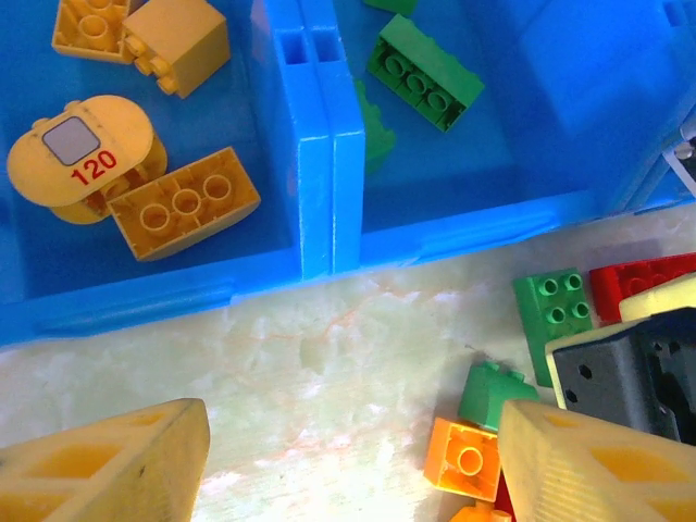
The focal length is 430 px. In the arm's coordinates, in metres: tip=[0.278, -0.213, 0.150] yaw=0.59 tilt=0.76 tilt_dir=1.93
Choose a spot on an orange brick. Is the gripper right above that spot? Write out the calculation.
Orange brick: at (465, 457)
Spot straight below the gripper: (300, 373)
Gap right in the image ≈ 0.084 m
Gap up in the image ≈ -0.040 m
Image right, in the arm's axes = (cos(yaw), sin(yaw)) = (cos(0.59), sin(0.59)) = (0.831, 0.556)
Image up, in the arm's axes = (-sin(yaw), cos(yaw)) = (-0.556, 0.831)
Move = gap right * image right + gap up * image up = 0.084 * (0.831, 0.556) + (-0.040) * (-0.556, 0.831) = (0.092, 0.013) m
Goal = tip + move = (0.278, -0.213) + (0.092, 0.013) = (0.370, -0.200) m
Distance to move = sqrt(0.092^2 + 0.013^2) = 0.093 m
Lined up (within 0.02 m)? 0.093 >= 0.02, so no
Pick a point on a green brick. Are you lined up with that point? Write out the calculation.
Green brick: at (495, 394)
Spot straight below the gripper: (300, 373)
Gap right in the image ≈ 0.096 m
Gap up in the image ≈ -0.009 m
Image right, in the arm's axes = (cos(yaw), sin(yaw)) = (cos(0.59), sin(0.59)) = (0.831, 0.556)
Image up, in the arm's axes = (-sin(yaw), cos(yaw)) = (-0.556, 0.831)
Move = gap right * image right + gap up * image up = 0.096 * (0.831, 0.556) + (-0.009) * (-0.556, 0.831) = (0.085, 0.046) m
Goal = tip + move = (0.278, -0.213) + (0.085, 0.046) = (0.363, -0.167) m
Distance to move = sqrt(0.085^2 + 0.046^2) = 0.097 m
Lined up (within 0.02 m)? 0.097 >= 0.02, so no
